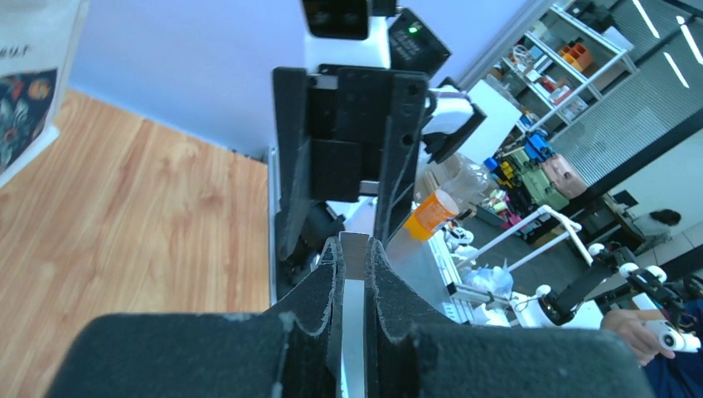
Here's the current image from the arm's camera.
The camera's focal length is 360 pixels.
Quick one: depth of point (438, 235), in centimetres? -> 113.2 centimetres
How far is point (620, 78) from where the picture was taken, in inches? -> 160.5 inches
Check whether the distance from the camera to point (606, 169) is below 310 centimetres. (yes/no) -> No
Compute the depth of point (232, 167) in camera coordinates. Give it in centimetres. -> 74.5 centimetres
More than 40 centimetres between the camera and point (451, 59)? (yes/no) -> Yes
